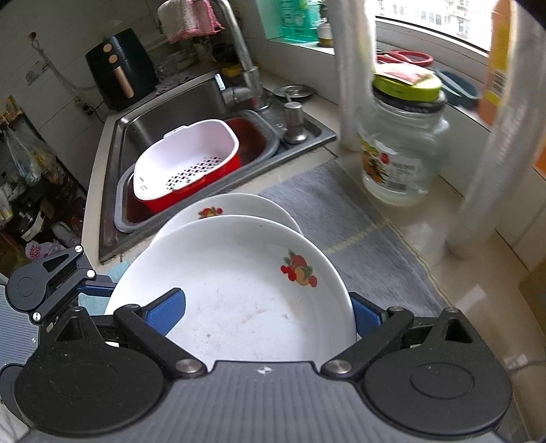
Question: Give me the depth of the sink at column 191, row 102. [cm]
Answer: About 76.2 cm

Question: Would the tap at column 242, row 58 be more than 20 cm from the camera in this shot?
Answer: Yes

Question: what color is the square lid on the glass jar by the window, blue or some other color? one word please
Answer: green

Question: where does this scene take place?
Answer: it's a kitchen counter next to a sink, by a window.

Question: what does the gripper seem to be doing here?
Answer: it seems to be picking up or placing a white plate on the kitchen counter.

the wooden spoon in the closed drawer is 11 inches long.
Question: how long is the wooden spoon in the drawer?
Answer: the wooden spoon is 11 inches long.

